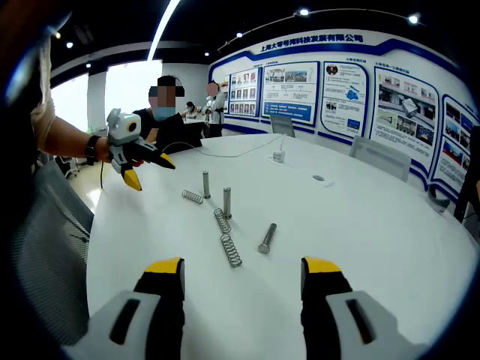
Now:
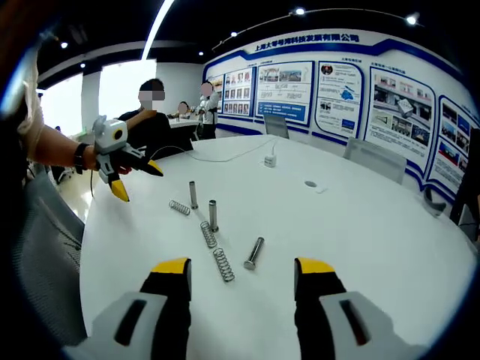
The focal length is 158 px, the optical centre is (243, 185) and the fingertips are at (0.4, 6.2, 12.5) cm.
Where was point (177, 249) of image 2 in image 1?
[187, 237]
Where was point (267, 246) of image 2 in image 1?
[279, 232]
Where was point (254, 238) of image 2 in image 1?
[266, 224]
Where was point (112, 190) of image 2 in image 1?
[125, 180]
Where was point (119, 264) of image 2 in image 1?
[129, 251]
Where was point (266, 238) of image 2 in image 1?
[278, 225]
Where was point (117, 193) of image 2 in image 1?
[129, 183]
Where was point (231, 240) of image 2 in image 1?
[243, 226]
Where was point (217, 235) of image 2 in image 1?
[230, 221]
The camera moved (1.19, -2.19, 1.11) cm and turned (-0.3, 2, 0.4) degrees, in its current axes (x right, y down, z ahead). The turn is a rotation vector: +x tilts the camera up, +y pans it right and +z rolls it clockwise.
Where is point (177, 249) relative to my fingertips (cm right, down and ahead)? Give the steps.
Same point in image 1: (187, 237)
Lens distortion: too large to triangulate
Depth ~ 21.5 cm
Right of the camera ~ -10.2 cm
Down from the camera ~ 9.8 cm
Offset = (right, down, depth) - fingertips = (-10.2, 9.8, 21.5) - (0.4, 6.2, 12.5) = (-10.6, 3.6, 9.0) cm
Between the fingers? no
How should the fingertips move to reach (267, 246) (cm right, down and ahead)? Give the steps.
Same point in image 1: (279, 232)
Lens distortion: too large to triangulate
Depth ~ 23.6 cm
Right of the camera ~ 3.8 cm
Down from the camera ~ 9.6 cm
Offset = (right, down, depth) - fingertips = (3.8, 9.6, 23.6) - (0.4, 6.2, 12.5) = (3.4, 3.4, 11.1) cm
Between the fingers? no
